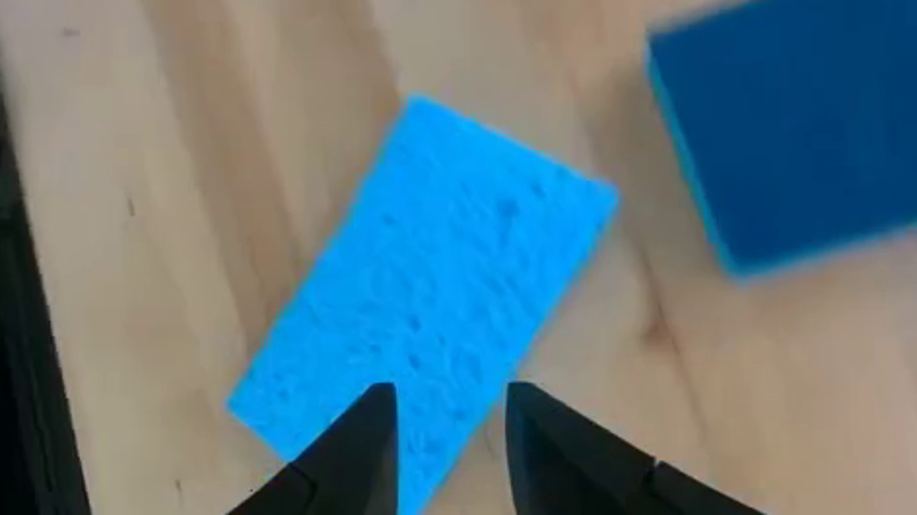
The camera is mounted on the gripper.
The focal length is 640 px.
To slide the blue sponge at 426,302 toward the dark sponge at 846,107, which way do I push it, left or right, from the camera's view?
Right.
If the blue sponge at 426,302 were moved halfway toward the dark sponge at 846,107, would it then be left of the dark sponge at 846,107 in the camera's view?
Yes.
